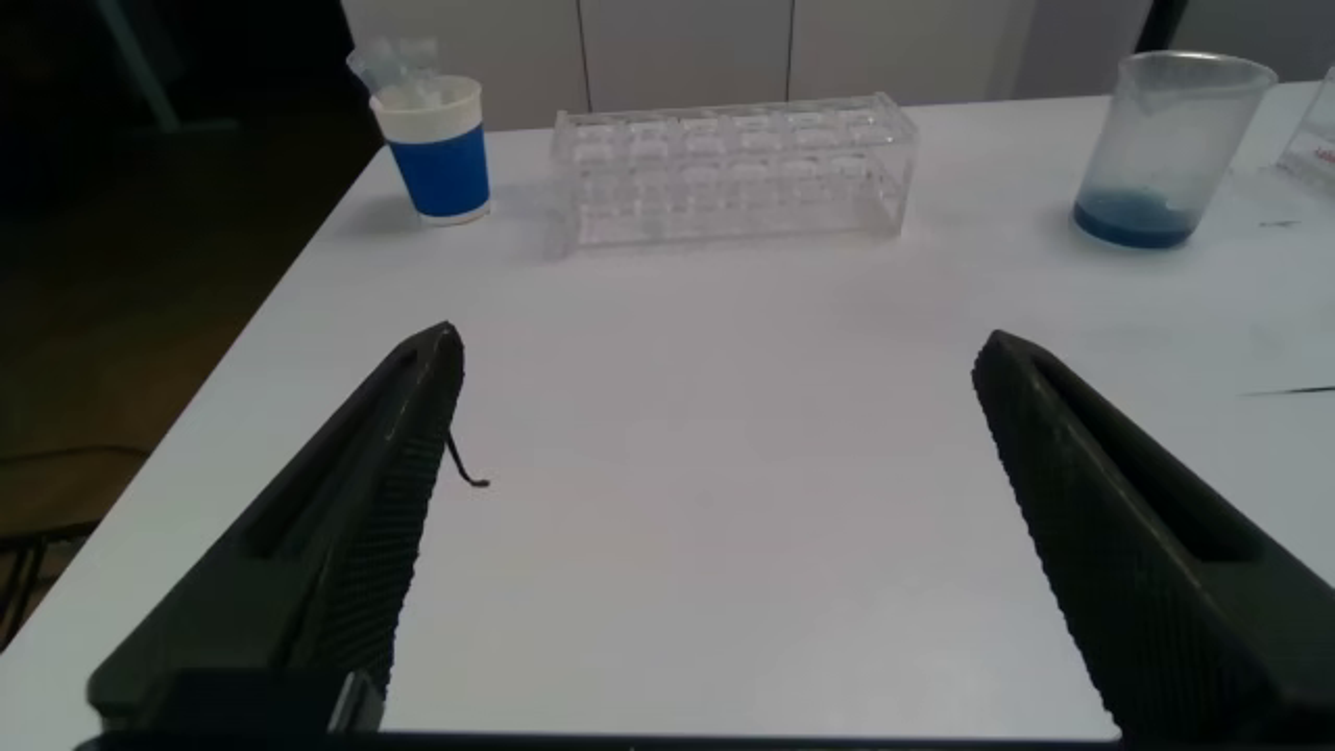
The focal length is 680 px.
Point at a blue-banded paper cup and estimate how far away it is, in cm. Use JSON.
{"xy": [432, 134], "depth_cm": 46.7}
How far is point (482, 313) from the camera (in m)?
0.42
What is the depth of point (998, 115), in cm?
62.0
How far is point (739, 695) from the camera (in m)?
0.24
